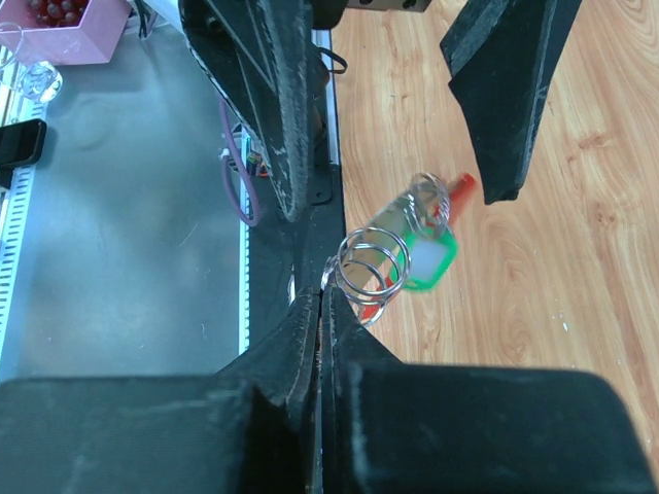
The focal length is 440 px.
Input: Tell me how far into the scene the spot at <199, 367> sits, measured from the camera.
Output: Looks like 502 mm.
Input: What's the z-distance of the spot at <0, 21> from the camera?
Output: Estimated at 663 mm.
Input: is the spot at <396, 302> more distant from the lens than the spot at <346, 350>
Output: Yep
